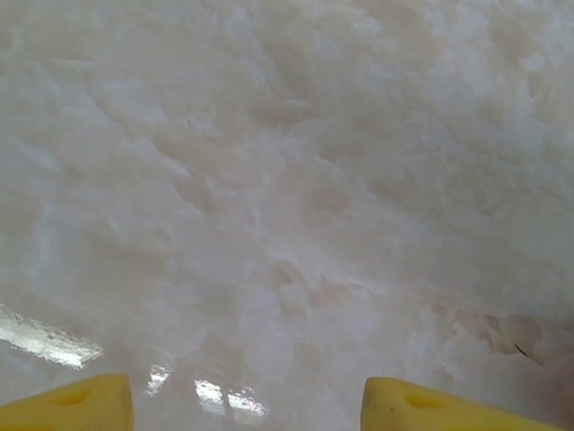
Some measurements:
The z-distance from the camera to the spot at (127, 399) is 8.8 centimeters.
The spot at (417, 261) lies at roughly 29.2 centimeters from the camera.
Between the spot at (420, 142) and the spot at (14, 348), the object deeper in the scene is the spot at (420, 142).
The spot at (496, 376) lies at a distance from the spot at (420, 142) of about 14.9 centimeters.
Measured from the camera, the farther of the spot at (556, 226) and the spot at (128, 6) is the spot at (556, 226).
